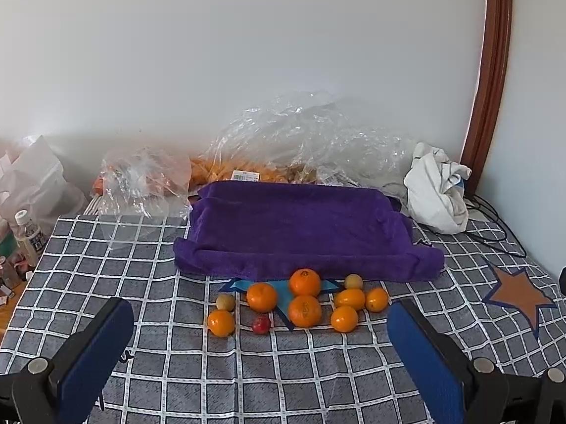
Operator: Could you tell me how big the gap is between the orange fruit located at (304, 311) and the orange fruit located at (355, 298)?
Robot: 3.2 cm
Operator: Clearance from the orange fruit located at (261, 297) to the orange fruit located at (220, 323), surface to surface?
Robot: 3.4 cm
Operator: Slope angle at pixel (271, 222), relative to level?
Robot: 2 degrees
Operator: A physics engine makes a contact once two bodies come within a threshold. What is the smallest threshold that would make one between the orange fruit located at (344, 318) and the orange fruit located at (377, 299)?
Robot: 3.1 cm
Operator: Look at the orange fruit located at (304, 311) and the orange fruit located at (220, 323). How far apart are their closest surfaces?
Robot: 6.7 cm
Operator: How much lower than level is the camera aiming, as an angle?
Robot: 34 degrees
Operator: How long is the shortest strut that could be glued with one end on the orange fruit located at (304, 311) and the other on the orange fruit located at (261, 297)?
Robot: 1.9 cm
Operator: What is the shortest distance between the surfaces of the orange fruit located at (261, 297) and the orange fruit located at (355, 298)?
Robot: 7.7 cm
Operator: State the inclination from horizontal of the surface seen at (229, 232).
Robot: 26 degrees
